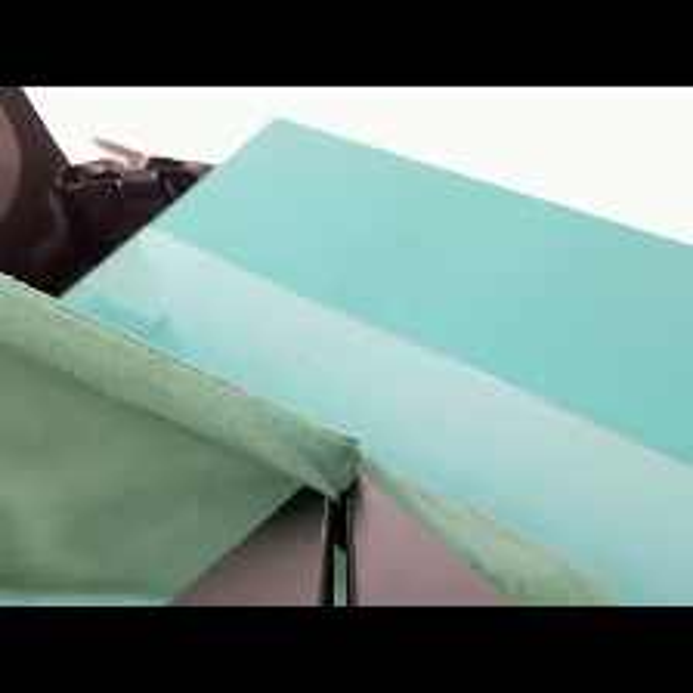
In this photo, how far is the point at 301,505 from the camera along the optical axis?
0.14 meters

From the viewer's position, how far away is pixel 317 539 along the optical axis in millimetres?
129

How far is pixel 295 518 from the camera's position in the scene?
0.14 meters

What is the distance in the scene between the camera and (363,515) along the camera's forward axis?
0.458 feet

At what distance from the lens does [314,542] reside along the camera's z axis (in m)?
0.13

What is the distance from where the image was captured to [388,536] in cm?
12.7

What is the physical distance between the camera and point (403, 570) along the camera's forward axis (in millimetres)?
114

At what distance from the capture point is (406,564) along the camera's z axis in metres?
0.12

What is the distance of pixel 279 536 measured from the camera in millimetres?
128
